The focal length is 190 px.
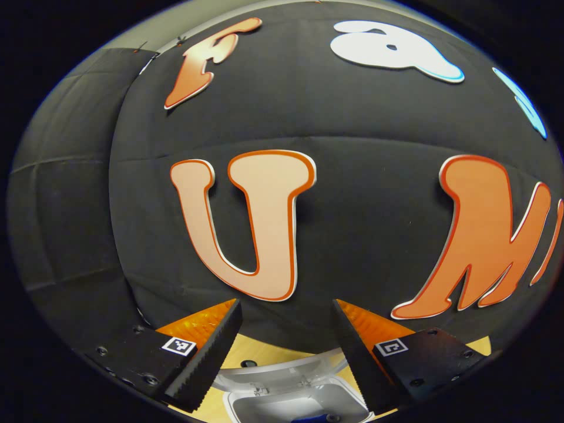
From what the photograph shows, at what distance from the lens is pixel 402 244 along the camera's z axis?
217mm

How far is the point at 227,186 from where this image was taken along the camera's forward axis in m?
0.303

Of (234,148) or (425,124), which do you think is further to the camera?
(234,148)

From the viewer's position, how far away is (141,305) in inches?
19.51

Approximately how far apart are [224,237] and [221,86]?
13.09 inches

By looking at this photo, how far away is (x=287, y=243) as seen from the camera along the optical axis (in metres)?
0.269

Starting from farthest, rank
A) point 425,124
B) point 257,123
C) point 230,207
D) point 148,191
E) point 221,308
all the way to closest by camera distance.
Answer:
point 148,191
point 230,207
point 257,123
point 425,124
point 221,308

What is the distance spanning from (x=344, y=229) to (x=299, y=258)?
3.37 inches

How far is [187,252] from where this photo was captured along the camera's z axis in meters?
0.403

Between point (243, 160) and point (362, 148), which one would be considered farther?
point (243, 160)

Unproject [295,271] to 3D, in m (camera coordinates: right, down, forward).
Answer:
(0.021, 0.106, 0.280)

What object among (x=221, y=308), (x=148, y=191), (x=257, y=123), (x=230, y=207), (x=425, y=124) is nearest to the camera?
(x=221, y=308)

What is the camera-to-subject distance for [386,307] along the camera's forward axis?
0.242 m

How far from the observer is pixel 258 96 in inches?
9.86

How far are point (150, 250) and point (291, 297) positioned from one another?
41.0 cm

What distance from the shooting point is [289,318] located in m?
0.333

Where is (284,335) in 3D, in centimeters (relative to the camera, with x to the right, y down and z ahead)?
(0.4, 36.0, 38.2)

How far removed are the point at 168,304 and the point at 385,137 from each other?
2.454 ft

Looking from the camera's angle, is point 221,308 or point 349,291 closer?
point 221,308

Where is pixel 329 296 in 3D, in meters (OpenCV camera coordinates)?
(0.080, 0.161, 0.278)

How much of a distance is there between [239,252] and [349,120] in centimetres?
30.1

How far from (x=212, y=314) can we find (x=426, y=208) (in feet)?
0.892

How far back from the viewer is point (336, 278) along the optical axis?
0.872 ft
